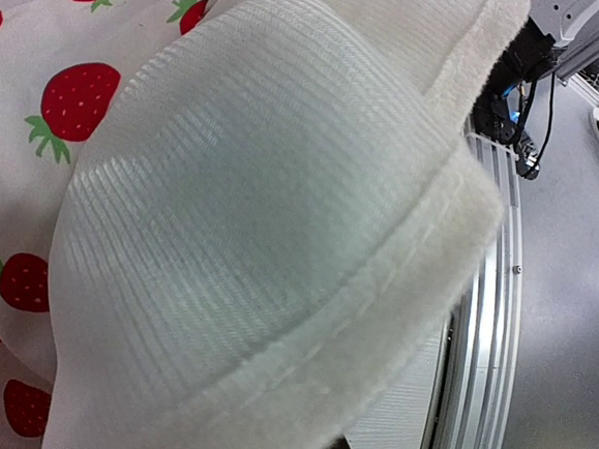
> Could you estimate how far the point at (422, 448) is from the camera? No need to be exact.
31 cm
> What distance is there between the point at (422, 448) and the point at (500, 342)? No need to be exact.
15 cm
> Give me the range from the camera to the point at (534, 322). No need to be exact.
39 cm
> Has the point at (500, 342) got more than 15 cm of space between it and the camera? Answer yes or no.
Yes
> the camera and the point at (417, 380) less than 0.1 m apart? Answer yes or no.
No
